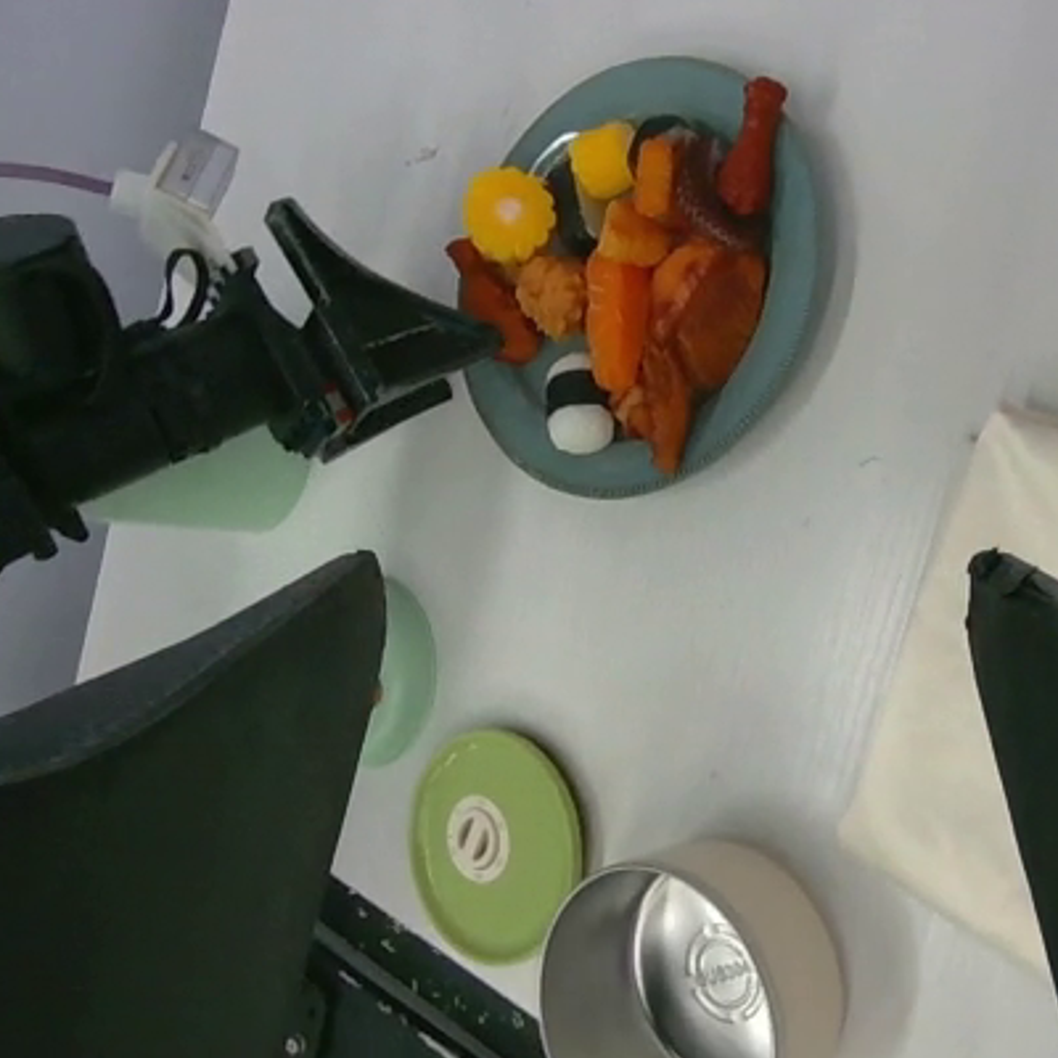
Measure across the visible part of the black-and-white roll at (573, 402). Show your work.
Actual span ≈ 4.9 cm
Edge pixels: (561, 360), (589, 454)
Span in the image = sqrt((589 - 561)^2 + (454 - 360)^2) = 98 px
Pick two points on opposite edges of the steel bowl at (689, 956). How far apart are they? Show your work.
Actual span ≈ 12.3 cm
Edge pixels: (543, 961), (837, 961)
Span in the image = 837 - 543 = 294 px
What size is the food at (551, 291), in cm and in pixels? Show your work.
Actual span ≈ 4.0 cm
Edge pixels: (551, 255), (551, 337)
Span in the image = 337 - 255 = 82 px
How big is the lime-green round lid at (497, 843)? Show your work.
Actual span ≈ 11.3 cm
Edge pixels: (497, 731), (497, 964)
Span in the image = 964 - 731 = 233 px
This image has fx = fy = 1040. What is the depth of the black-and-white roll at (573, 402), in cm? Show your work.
Depth = focal length * actual span / span in the image = 1040 * 4.9 / 98 = 52.0 cm
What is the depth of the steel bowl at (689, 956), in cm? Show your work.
Depth = focal length * actual span / span in the image = 1040 * 12.3 / 294 = 43.5 cm
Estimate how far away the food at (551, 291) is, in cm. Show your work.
Depth = focal length * actual span / span in the image = 1040 * 4.0 / 82 = 50.7 cm
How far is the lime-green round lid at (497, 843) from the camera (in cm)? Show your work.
Depth = focal length * actual span / span in the image = 1040 * 11.3 / 233 = 50.4 cm
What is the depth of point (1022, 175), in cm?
42.7
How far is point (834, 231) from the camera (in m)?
0.472
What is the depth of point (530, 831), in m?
0.511
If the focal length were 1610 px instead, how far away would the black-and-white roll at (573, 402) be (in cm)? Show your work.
Depth = focal length * actual span / span in the image = 1610 * 4.9 / 98 = 80.5 cm
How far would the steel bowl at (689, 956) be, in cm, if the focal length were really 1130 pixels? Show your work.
Depth = focal length * actual span / span in the image = 1130 * 12.3 / 294 = 47.3 cm
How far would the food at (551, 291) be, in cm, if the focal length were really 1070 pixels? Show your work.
Depth = focal length * actual span / span in the image = 1070 * 4.0 / 82 = 52.2 cm
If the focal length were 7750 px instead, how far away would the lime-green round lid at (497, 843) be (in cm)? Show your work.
Depth = focal length * actual span / span in the image = 7750 * 11.3 / 233 = 375.9 cm
